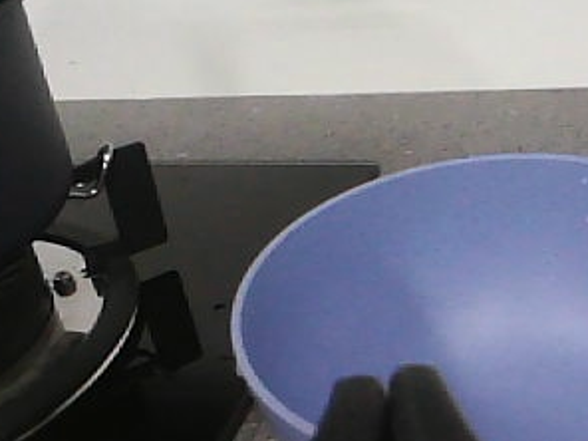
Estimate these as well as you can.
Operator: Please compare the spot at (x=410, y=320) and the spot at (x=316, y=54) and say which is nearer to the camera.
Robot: spot at (x=410, y=320)
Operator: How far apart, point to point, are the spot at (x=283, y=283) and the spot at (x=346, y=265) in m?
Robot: 0.027
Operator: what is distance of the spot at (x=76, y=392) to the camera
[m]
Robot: 0.373
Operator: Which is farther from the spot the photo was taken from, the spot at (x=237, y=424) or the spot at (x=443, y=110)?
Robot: spot at (x=443, y=110)
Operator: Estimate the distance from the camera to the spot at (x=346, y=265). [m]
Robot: 0.325
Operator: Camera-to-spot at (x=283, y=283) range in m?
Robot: 0.308
